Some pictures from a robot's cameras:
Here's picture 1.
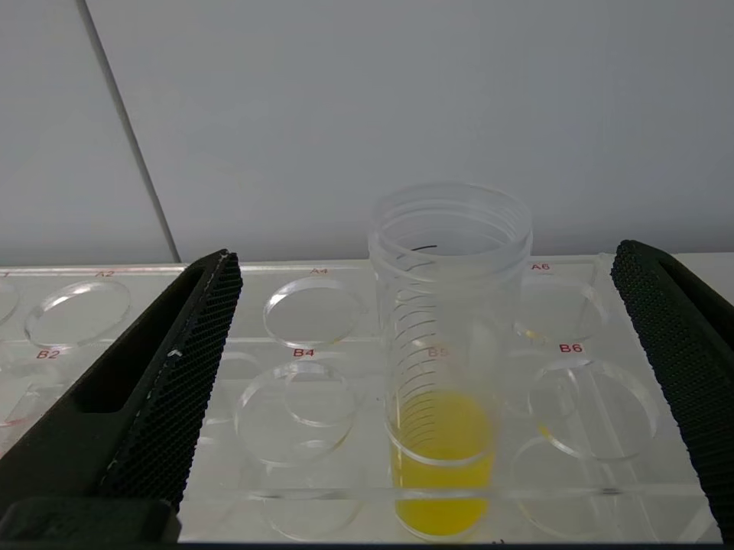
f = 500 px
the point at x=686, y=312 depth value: 9.1 cm.
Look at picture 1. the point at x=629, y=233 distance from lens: 28.9 cm.
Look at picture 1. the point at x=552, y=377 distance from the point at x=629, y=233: 14.0 cm.
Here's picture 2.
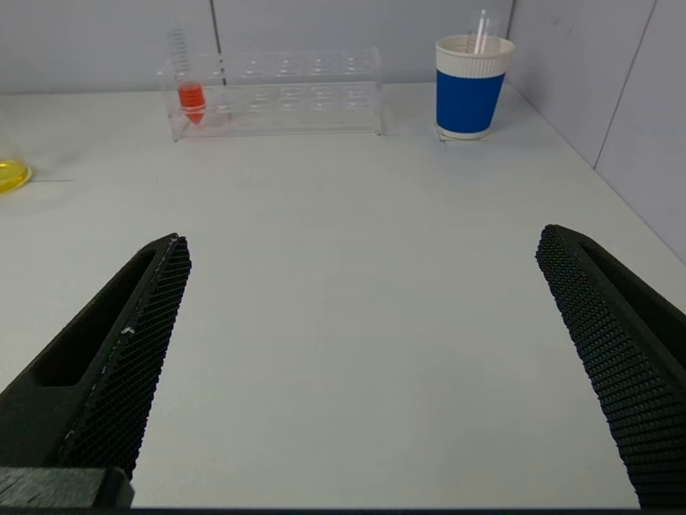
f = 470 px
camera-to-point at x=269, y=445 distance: 22.9 cm.
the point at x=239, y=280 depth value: 32.7 cm.
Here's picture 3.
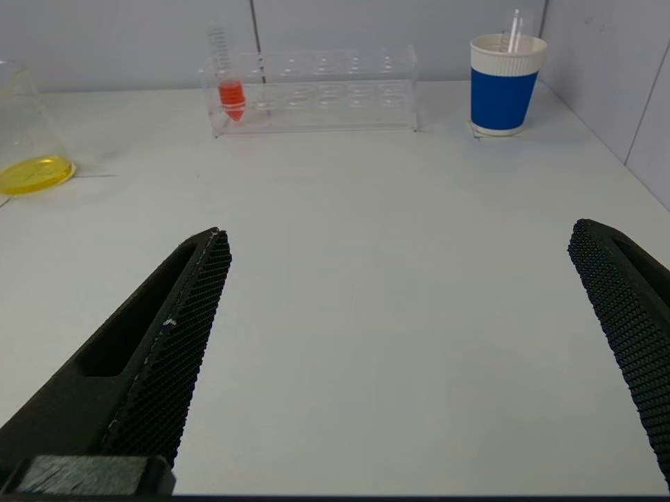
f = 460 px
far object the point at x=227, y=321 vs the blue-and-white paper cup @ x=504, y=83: The blue-and-white paper cup @ x=504, y=83.
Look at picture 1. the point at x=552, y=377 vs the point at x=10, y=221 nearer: The point at x=552, y=377.
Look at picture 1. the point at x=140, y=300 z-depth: 26.8 cm.
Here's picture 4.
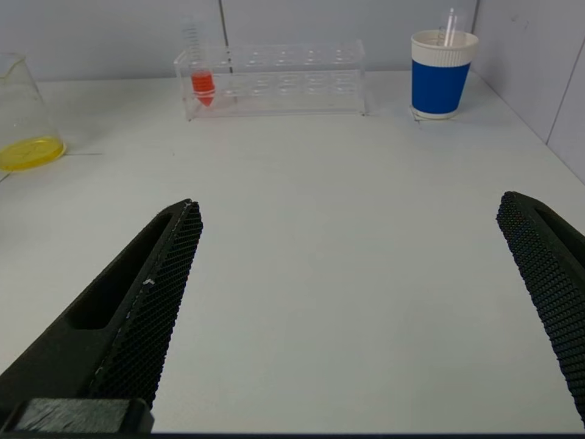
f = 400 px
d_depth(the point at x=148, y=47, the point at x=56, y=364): 59.5 cm.
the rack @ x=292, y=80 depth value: 59.9 cm.
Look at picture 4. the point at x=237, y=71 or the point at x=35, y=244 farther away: The point at x=237, y=71.
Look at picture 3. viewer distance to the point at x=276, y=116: 54.2 cm.
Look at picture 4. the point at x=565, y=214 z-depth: 33.1 cm.
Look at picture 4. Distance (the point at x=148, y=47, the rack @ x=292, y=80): 25.4 cm.
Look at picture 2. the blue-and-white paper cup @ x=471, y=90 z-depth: 46.9 cm.
